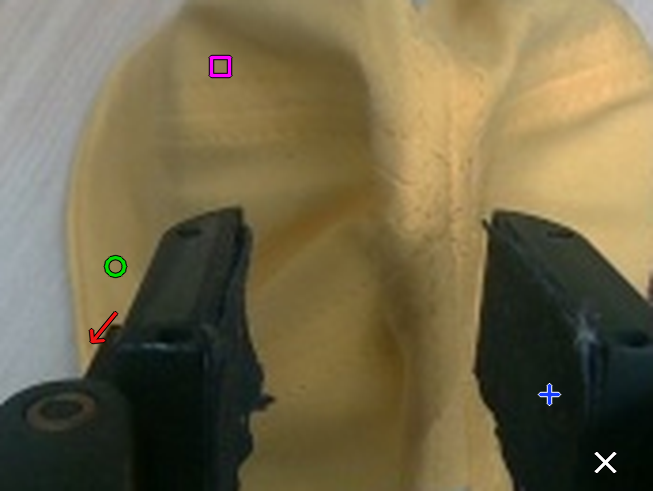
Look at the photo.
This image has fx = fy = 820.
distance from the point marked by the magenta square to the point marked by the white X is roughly 11 cm
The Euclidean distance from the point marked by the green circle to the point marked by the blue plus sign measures 17 cm.
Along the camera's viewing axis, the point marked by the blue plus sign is 9 cm out.
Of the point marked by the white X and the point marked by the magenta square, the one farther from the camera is the point marked by the magenta square.
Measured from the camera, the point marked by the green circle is 23 cm away.
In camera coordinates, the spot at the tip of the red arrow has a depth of 24 cm.
